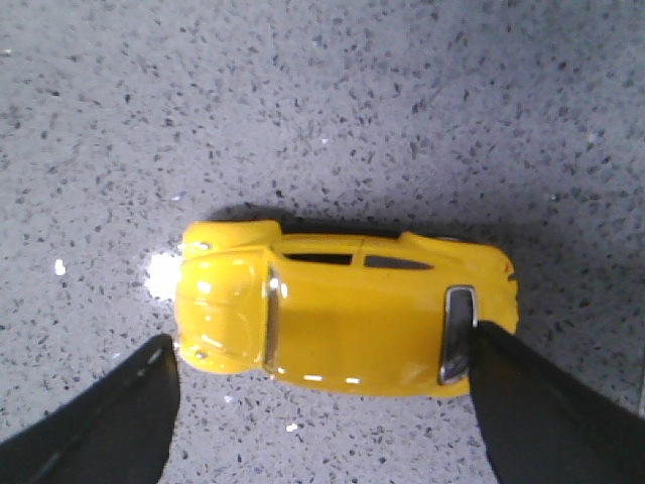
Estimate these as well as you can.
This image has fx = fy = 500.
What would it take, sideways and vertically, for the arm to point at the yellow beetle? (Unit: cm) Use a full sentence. To center the yellow beetle on the tool axis, the gripper moves 0.8cm right and 0.5cm up.
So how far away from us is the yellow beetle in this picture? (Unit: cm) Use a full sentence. The photo places the yellow beetle at a depth of 12.8cm.
